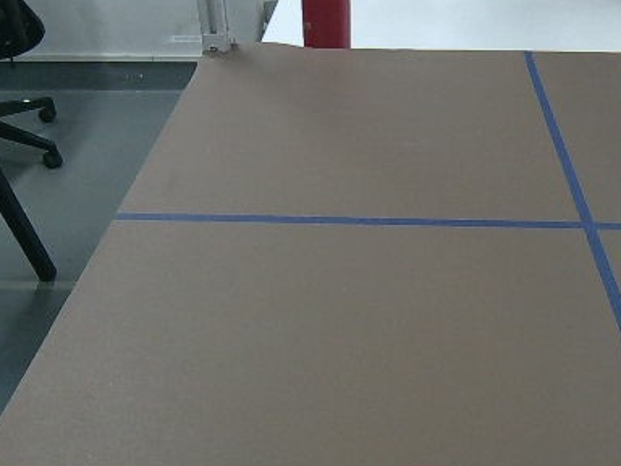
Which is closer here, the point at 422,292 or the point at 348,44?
the point at 422,292

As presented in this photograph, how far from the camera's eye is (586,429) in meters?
0.433

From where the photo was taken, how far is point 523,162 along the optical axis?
2.289 ft

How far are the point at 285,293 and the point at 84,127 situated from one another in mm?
2292

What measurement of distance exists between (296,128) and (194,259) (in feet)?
0.763

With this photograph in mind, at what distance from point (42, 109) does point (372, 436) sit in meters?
2.507

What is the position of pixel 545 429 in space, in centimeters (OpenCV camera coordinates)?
(14.1, 11.8, 43.5)

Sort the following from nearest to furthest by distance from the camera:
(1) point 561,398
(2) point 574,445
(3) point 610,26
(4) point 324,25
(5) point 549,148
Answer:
(2) point 574,445, (1) point 561,398, (5) point 549,148, (4) point 324,25, (3) point 610,26

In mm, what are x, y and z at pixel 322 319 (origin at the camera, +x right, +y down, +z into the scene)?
(9, 61, 529)

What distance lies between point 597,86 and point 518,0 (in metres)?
0.619

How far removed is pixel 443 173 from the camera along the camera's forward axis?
68.7cm

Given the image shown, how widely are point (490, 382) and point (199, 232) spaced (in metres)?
0.276

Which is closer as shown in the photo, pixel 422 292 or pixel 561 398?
pixel 561 398

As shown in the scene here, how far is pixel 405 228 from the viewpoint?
618 millimetres

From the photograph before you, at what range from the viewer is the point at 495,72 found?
0.873 meters

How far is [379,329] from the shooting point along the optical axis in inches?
20.33

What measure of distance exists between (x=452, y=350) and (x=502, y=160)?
26.7cm

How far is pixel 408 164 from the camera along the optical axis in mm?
706

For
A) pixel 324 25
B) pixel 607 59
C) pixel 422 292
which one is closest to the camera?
pixel 422 292

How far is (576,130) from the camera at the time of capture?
2.455 feet

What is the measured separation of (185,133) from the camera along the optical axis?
2.532 feet

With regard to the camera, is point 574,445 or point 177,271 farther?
point 177,271

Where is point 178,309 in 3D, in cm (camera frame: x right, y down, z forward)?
(-9.4, 5.5, 54.5)
